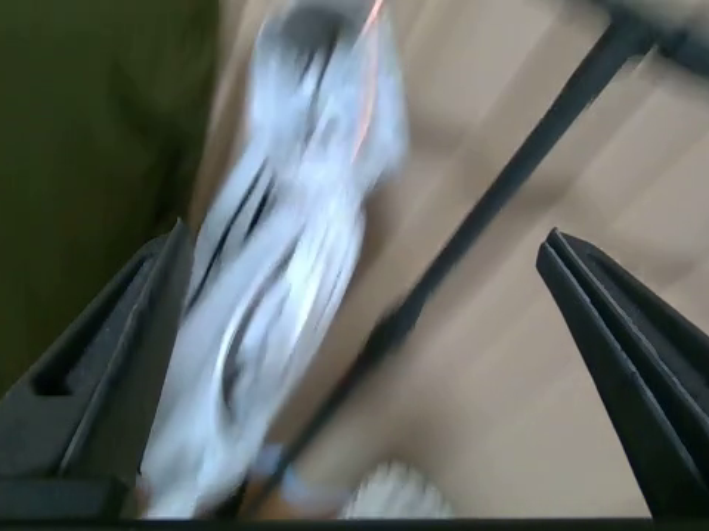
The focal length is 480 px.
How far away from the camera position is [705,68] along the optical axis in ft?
1.682

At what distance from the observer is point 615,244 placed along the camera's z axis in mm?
672

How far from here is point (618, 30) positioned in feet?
1.616

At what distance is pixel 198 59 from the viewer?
1.906ft

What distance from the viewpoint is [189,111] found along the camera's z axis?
0.630 meters

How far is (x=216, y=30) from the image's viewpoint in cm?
55.7

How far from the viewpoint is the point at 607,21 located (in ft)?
1.620
